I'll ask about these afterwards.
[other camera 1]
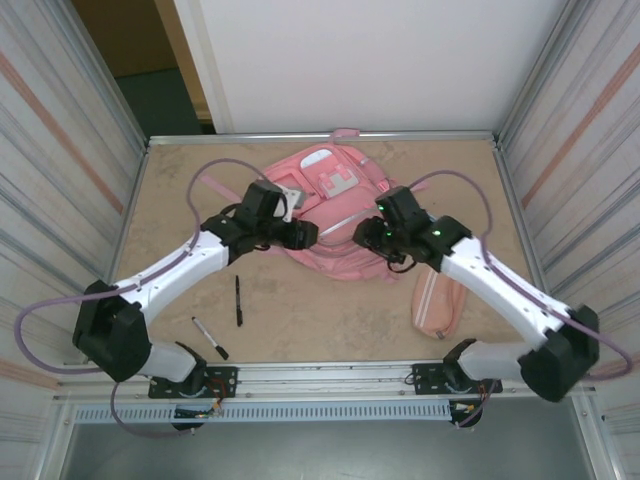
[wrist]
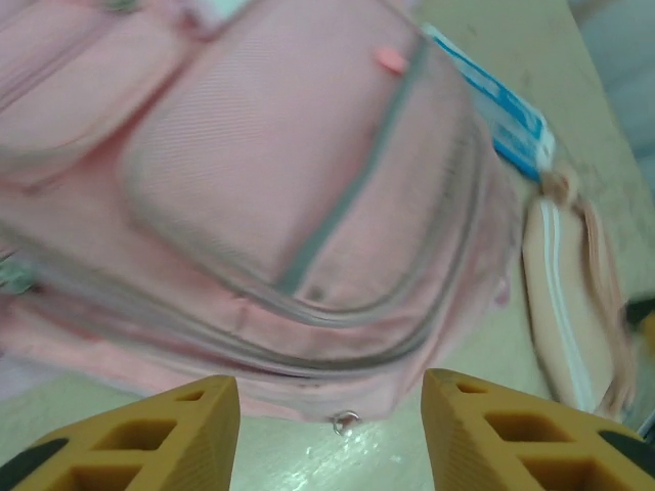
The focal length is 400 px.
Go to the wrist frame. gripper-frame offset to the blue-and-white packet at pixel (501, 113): right by 6.8 inches / up by 0.5 inches / forward by 14.1 inches
